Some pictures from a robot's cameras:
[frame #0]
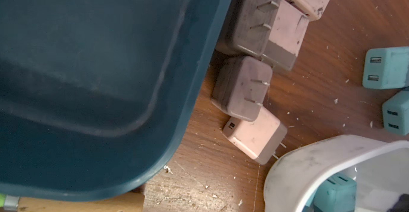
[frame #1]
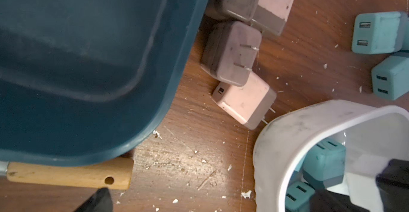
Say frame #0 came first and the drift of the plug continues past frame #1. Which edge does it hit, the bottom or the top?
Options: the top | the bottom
the top

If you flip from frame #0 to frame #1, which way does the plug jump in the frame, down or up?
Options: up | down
up

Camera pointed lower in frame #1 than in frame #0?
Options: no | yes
yes

